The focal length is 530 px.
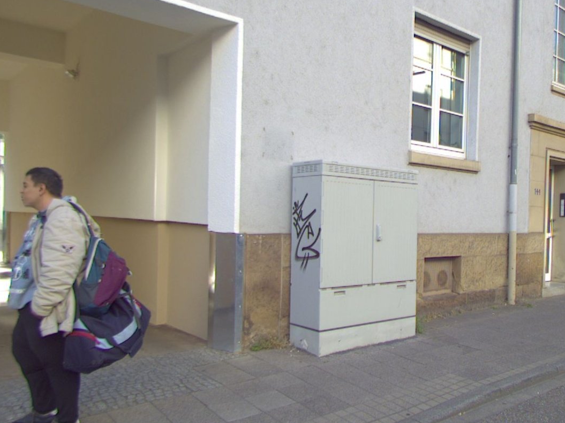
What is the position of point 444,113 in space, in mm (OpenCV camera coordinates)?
(2481, -1450, 7883)

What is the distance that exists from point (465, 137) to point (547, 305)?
9.23 ft

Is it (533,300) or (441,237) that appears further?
(533,300)

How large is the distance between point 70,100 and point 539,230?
8008 mm

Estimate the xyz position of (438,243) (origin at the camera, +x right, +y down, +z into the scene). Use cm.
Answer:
(209, 41, 689)

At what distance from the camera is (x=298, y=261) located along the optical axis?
542 centimetres

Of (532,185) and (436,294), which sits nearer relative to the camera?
(436,294)

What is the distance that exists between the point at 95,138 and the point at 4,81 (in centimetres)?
667

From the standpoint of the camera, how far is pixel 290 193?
220 inches

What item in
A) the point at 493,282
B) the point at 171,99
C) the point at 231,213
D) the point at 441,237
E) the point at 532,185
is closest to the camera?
the point at 231,213

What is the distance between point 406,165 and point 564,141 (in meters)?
4.18

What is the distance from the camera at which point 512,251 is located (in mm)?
7803

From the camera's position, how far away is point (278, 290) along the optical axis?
5434 mm

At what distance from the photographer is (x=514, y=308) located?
7.28 meters

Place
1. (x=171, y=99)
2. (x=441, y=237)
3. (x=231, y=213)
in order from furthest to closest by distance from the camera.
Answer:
(x=441, y=237), (x=171, y=99), (x=231, y=213)

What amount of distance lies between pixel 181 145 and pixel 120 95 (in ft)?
5.72

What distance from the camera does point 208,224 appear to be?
560cm

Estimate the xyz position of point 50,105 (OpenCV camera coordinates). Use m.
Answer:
(-4.13, -1.84, 10.48)

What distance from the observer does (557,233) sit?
9537 millimetres

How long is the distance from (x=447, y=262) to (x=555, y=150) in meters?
3.24

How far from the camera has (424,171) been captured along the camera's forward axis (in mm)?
6755

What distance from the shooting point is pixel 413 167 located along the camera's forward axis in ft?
21.8
